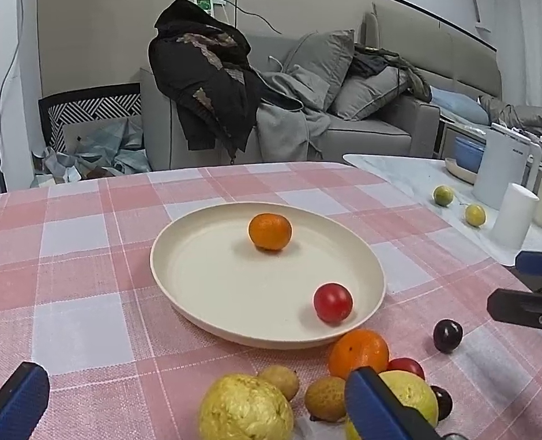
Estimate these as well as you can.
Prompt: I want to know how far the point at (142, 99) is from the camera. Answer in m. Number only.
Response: 1.598

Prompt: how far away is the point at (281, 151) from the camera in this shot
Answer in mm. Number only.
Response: 1276

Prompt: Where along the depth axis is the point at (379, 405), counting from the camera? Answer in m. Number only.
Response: 0.087

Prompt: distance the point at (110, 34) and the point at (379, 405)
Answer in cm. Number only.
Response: 187.5

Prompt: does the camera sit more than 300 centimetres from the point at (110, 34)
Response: No.

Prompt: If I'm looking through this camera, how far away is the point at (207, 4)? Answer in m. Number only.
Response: 1.603

